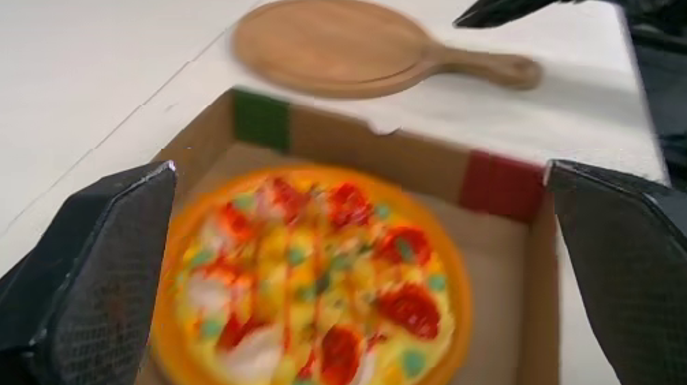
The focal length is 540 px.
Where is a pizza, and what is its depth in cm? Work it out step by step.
Position in the image: (316, 291)
Opposite edges: (170, 294), (466, 294)
Span in pixels = 466 - 170 = 296 px
Actual span ≈ 14.9 cm
Depth = focal length × actual span / span in pixels = 540 × 14.9 / 296 = 27.2 cm
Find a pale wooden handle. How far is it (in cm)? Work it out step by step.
Position in the image: (512, 71)
Opposite edges: (438, 52), (542, 78)
Span in pixels = √((542 - 438)² + (78 - 52)²) = 107 px
Actual span ≈ 9.4 cm
Depth = focal length × actual span / span in pixels = 540 × 9.4 / 107 = 47.4 cm
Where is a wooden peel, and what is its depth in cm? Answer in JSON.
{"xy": [318, 45], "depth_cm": 51.5}
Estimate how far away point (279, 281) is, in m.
0.274
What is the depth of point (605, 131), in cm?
43.3
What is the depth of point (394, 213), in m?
0.317
